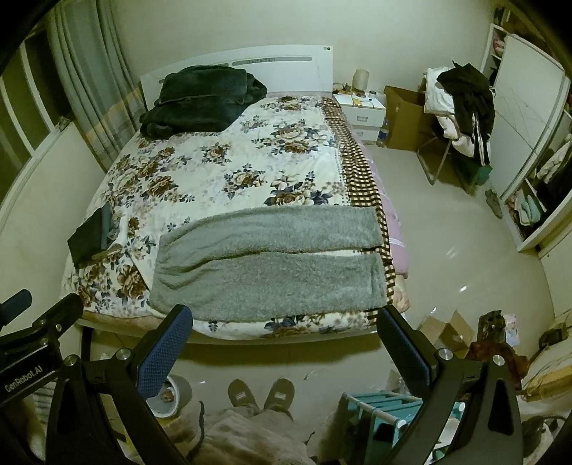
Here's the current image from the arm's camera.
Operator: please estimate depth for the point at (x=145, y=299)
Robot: 78.3 centimetres
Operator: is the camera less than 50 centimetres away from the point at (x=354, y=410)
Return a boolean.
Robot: false
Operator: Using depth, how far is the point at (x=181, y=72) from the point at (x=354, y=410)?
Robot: 259.9 centimetres
